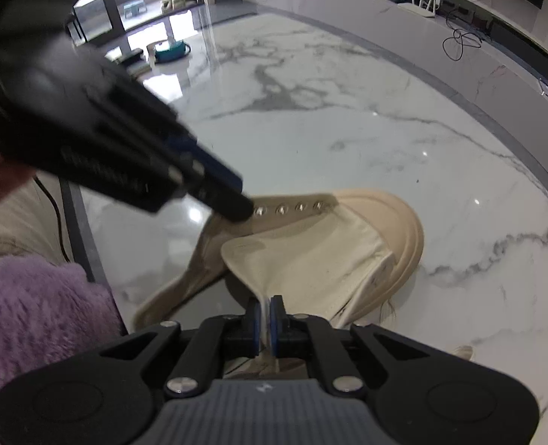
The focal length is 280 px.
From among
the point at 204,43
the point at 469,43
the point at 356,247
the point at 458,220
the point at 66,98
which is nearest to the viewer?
the point at 66,98

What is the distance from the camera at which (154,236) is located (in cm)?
27.8

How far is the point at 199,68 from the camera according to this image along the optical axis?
1.522 feet

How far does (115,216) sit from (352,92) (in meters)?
0.385

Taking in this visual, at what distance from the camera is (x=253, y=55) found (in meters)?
0.481

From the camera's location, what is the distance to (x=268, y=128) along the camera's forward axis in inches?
14.04

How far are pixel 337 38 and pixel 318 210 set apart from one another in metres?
0.532

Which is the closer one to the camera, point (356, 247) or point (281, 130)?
point (356, 247)

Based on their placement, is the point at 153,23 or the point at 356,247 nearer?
the point at 356,247

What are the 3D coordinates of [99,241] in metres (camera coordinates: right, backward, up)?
(-0.199, -0.277, -0.020)

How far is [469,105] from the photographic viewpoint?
42.90 inches

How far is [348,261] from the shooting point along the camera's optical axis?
0.176 m

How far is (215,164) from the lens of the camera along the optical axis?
163 mm

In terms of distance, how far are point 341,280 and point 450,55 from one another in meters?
1.514

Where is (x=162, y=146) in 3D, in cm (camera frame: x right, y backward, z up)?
(-4.8, -11.2, 3.3)

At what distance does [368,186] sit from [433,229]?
88 millimetres

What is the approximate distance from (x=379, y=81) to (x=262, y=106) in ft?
0.727

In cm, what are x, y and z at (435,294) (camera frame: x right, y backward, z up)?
(15.7, -23.5, -6.8)

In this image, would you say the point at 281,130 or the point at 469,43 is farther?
the point at 469,43

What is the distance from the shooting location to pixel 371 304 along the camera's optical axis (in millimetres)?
189

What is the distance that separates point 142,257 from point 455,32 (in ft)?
5.246

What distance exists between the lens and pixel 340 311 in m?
0.148

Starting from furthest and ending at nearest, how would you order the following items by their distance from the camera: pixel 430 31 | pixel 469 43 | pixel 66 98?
1. pixel 430 31
2. pixel 469 43
3. pixel 66 98
